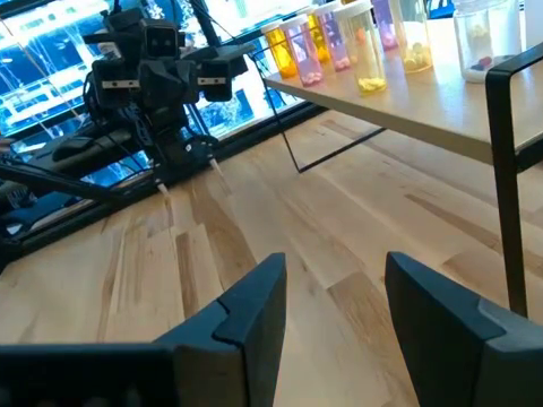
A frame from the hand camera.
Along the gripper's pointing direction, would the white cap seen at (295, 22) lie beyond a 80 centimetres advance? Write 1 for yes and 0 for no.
0

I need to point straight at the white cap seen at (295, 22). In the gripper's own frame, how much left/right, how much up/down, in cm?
Left: 2.3 centimetres and up: 10.0 centimetres

